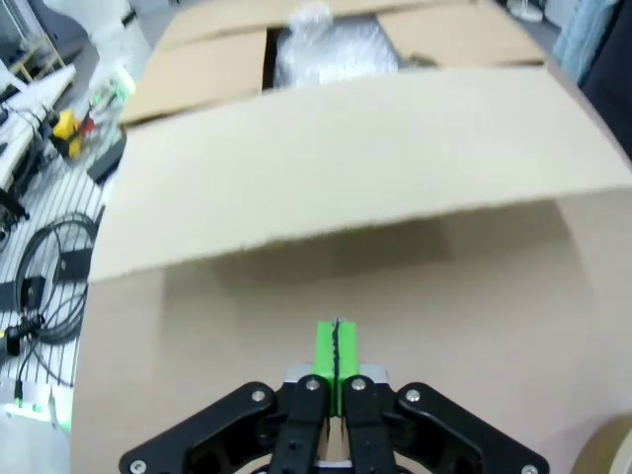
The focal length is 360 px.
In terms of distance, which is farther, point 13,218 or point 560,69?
point 13,218

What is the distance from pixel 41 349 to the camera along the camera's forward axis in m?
0.423

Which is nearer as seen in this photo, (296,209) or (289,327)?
(296,209)

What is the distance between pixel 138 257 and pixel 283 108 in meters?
0.131

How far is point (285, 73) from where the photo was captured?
29.2 cm

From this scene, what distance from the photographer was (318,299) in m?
0.259

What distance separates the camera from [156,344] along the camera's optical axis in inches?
10.10

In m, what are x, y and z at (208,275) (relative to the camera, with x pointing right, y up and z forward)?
(-0.089, -0.024, 0.282)

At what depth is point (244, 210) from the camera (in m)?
0.179

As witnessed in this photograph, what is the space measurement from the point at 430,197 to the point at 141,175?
179 millimetres

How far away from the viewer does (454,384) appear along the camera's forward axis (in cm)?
21.4

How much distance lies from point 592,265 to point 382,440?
0.889 feet

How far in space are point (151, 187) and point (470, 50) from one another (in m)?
0.255

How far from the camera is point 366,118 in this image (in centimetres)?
20.3

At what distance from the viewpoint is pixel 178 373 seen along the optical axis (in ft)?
0.795

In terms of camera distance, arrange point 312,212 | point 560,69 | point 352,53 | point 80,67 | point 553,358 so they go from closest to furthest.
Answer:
point 312,212 < point 553,358 < point 352,53 < point 560,69 < point 80,67

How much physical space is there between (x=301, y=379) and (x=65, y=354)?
0.500m

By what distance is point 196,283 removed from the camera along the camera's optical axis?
0.280 metres

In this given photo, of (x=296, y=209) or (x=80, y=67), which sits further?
(x=80, y=67)

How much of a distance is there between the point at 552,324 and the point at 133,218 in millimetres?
299

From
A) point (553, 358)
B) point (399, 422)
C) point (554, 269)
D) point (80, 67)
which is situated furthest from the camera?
point (80, 67)

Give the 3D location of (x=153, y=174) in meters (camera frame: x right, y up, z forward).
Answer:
(-0.106, 0.046, 0.208)

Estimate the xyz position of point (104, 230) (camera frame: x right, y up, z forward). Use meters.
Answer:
(-0.131, 0.009, 0.191)
